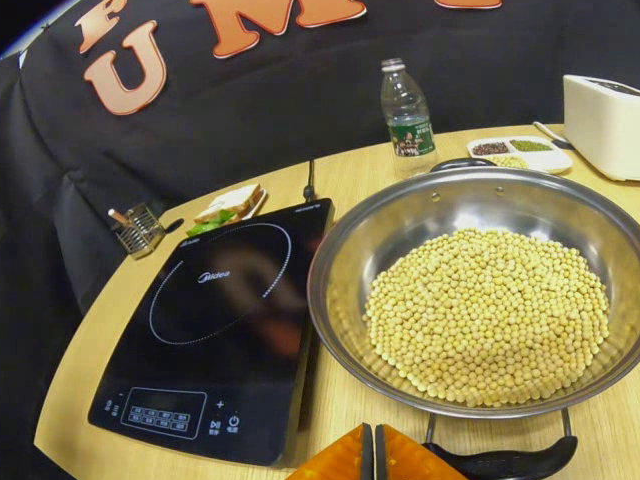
Question: Does the bean-filled pot near (487, 293) appear closer to the camera than the spot at (323, 147) in this picture?
Answer: yes

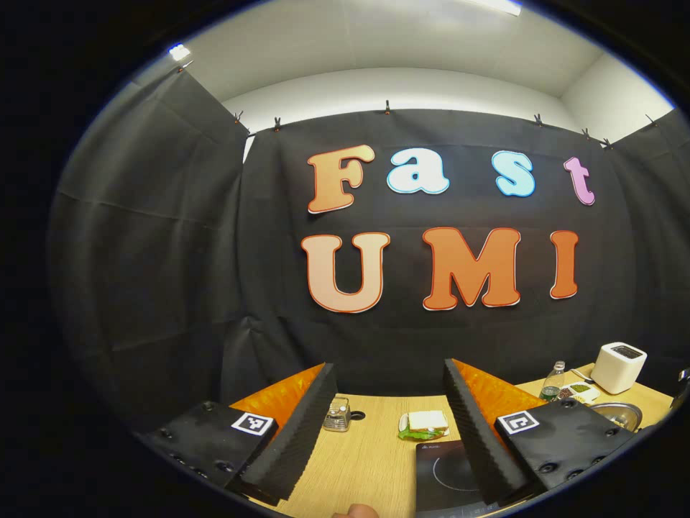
Question: Does the spot at (520, 294) appear closer to the camera than the spot at (246, 373) in this picture?
Answer: yes

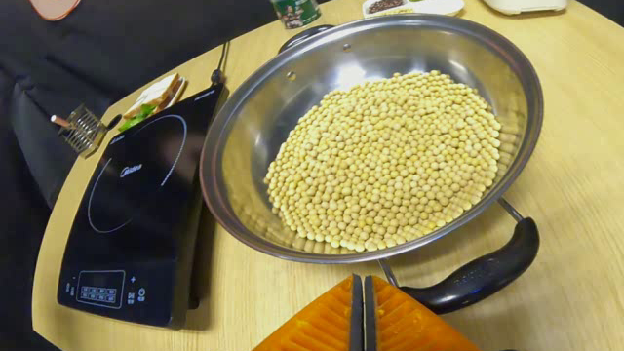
Question: Does the pot near (369, 137) appear closer to the camera than the handle near (480, 268) in this picture?
Answer: no

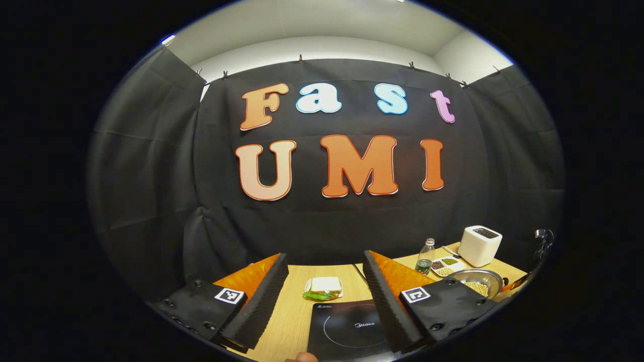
Question: Does the sandwich near (323, 287) appear closer to the camera than the spot at (200, 243) in this picture?
Answer: yes

